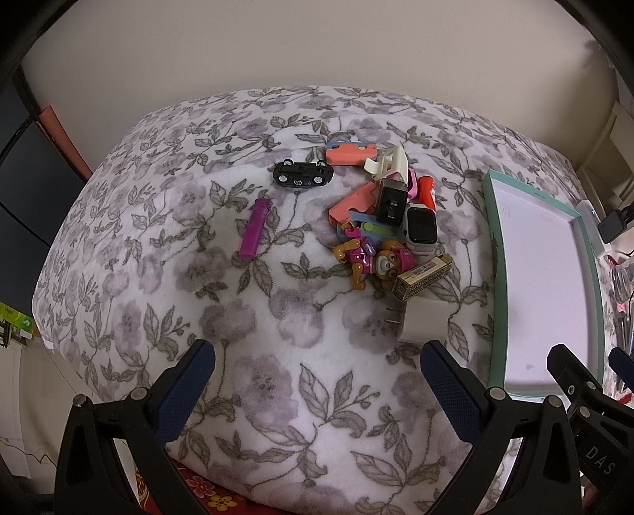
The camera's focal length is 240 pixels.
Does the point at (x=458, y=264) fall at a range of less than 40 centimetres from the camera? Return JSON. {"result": true}
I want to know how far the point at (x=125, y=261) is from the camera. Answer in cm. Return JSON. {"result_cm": 28.4}
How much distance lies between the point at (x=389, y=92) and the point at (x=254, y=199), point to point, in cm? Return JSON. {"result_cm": 39.8}
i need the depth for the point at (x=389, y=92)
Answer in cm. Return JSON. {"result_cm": 40.5}
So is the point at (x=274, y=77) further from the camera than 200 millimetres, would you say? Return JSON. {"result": true}
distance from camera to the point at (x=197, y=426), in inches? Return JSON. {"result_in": 7.5}
